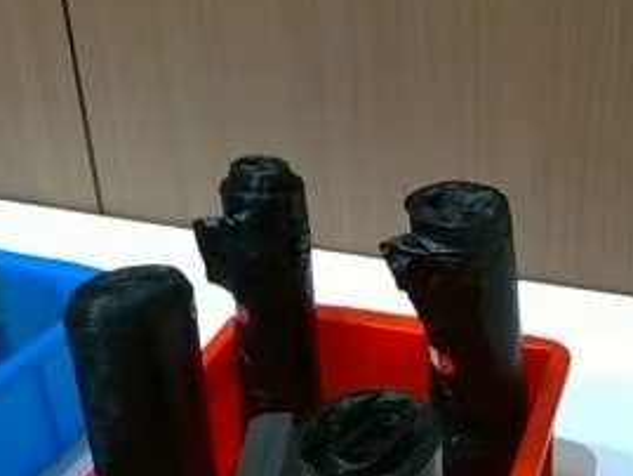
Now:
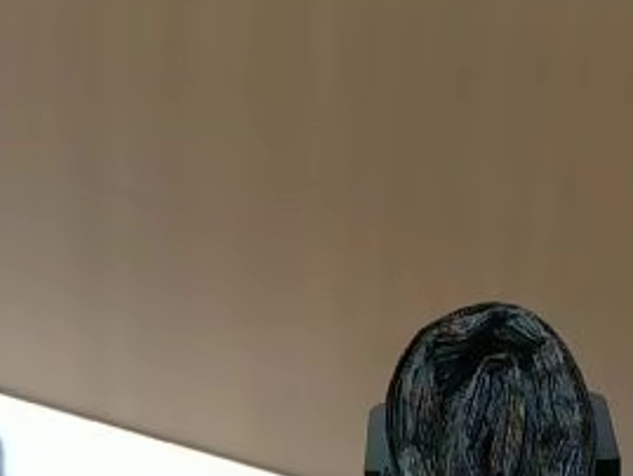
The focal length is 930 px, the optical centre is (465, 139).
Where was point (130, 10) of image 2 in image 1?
out of view
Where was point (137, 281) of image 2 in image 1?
[353, 111]
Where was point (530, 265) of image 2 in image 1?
out of view
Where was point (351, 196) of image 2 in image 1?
out of view
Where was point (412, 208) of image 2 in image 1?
out of view
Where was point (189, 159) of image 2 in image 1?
out of view
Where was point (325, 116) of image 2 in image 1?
out of view
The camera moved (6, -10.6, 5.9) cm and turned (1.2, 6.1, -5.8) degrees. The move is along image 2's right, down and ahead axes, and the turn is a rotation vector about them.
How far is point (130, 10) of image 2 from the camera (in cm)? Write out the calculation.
In image 1: out of view, so can't triangulate
Depth ~ 52.3 cm
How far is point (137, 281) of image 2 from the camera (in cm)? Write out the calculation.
In image 1: (353, 111)
Lens distortion: small
With the camera's turn undone = (353, 111) rotated by (-1.2, -6.1, 5.8) degrees = (254, 114)
Parallax in y = 114 - 281 = -167 px
Pixels from centre = 114 - 139 = -25 px
Depth = (focal length * move down - pixels from centre * move ahead) / parallax = (930 * (-10.6) - (-25) * 5.9) / (-167) = (-9858 - (-147.5)) / (-167) = -9710.5 / (-167) = 58.1 cm
